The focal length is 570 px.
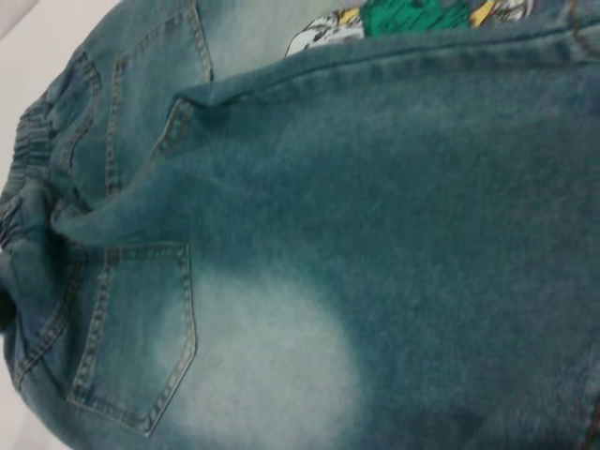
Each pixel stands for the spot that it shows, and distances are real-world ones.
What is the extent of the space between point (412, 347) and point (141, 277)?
8.37 inches

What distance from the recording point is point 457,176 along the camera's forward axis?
0.223m

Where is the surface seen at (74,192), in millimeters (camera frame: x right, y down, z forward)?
(-185, -29, 451)

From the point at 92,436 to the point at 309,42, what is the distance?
0.283 metres

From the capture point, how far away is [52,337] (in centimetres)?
40.9

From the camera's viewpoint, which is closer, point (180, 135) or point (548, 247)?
point (548, 247)

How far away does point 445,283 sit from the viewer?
8.73 inches

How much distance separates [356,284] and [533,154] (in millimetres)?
92

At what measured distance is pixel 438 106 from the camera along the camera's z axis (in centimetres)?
23.2

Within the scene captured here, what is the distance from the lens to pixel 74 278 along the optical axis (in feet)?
1.395

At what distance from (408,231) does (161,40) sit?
0.875 feet

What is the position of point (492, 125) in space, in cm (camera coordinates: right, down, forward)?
(7.0, -3.9, 21.7)

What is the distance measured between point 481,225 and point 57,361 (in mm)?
322

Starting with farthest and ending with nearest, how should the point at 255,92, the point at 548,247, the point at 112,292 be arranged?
the point at 112,292 → the point at 255,92 → the point at 548,247

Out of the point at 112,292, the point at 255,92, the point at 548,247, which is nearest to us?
the point at 548,247

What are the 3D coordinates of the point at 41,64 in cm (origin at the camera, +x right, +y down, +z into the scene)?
(-29.1, -18.0, 62.5)

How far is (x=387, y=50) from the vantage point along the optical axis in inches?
9.67

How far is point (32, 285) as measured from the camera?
0.411 meters

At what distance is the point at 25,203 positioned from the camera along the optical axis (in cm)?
43.9

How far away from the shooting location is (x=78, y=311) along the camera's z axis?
417 millimetres

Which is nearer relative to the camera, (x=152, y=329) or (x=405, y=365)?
(x=405, y=365)

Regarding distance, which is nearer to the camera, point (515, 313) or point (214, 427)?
point (515, 313)
